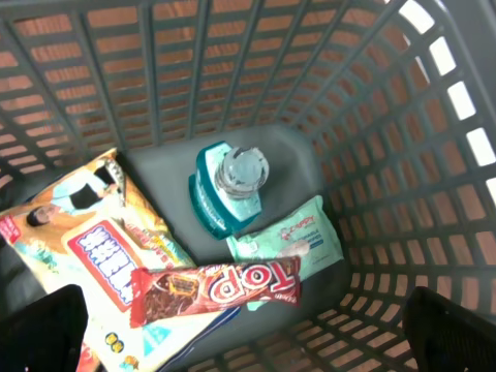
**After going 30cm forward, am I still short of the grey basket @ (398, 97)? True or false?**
False

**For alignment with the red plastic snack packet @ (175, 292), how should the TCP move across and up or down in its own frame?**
6.2cm to the left; 15.1cm down

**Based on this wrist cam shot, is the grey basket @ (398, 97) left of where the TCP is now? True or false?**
False

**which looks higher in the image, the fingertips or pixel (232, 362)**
The fingertips

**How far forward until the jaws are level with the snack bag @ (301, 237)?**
Approximately 24.1cm

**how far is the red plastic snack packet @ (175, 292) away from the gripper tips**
Approximately 23.1cm

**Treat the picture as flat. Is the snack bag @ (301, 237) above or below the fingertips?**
Above

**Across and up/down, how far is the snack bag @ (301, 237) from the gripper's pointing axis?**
6.5cm to the right; 14.3cm down

